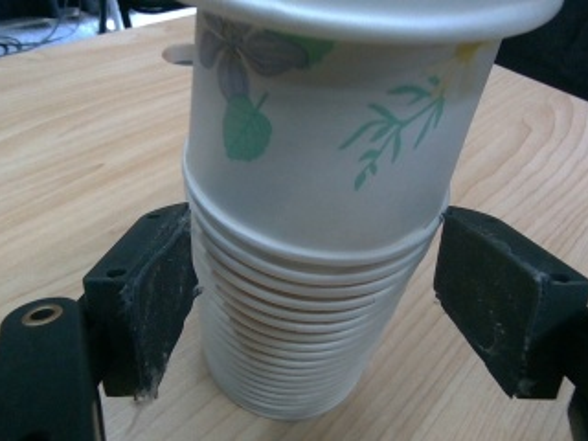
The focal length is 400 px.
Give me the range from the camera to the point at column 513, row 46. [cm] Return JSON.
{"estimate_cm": 112.5}
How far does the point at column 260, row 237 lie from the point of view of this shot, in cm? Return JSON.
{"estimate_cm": 7.3}
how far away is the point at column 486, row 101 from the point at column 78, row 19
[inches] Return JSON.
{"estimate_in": 80.2}
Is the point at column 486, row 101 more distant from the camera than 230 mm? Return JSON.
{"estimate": true}
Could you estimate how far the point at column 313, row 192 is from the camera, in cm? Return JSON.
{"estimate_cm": 6.5}
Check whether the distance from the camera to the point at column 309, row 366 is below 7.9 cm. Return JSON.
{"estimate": false}
